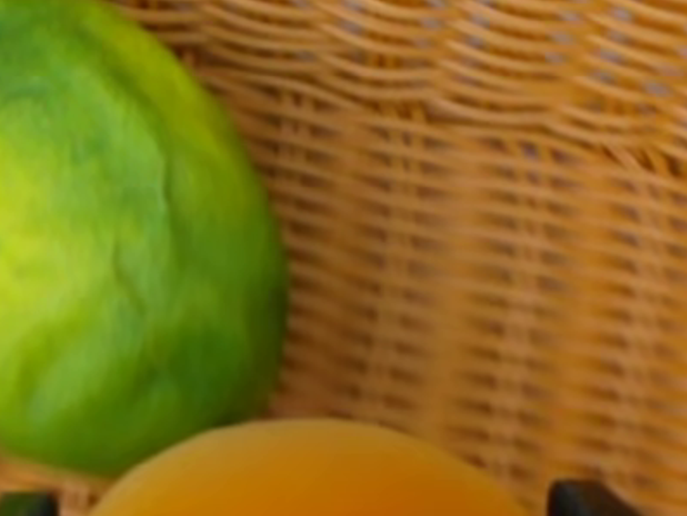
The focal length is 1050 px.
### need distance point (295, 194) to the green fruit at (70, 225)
7.6 centimeters.

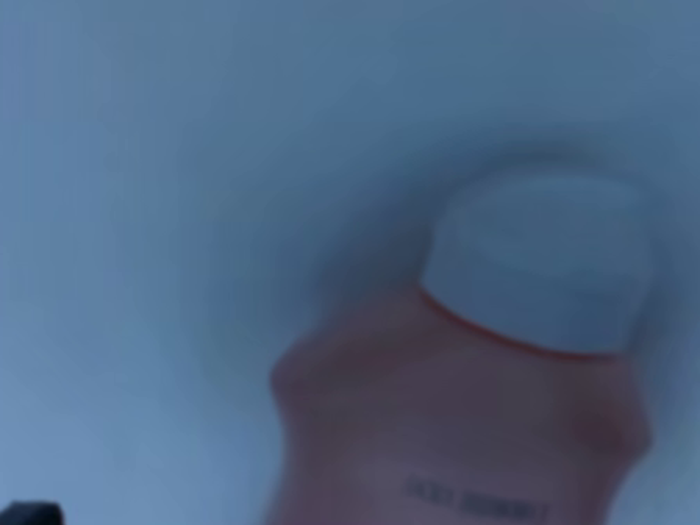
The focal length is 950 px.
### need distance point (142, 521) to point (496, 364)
7.1 centimeters.

